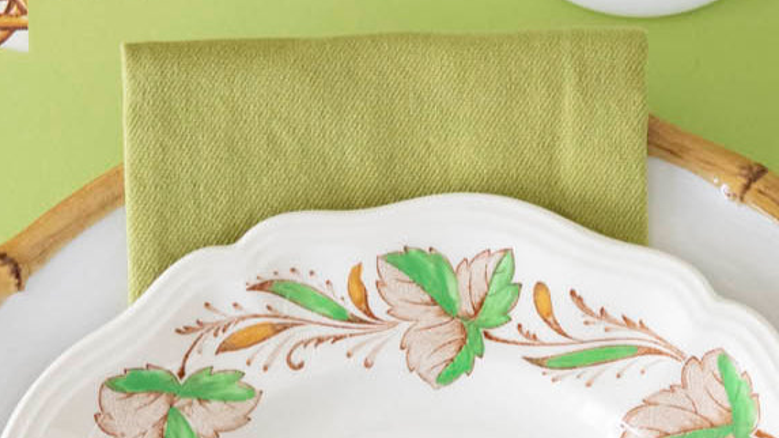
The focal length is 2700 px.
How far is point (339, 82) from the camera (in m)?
0.45
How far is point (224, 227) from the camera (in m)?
0.45
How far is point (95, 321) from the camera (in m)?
0.45
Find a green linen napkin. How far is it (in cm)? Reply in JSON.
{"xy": [378, 131], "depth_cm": 44.9}
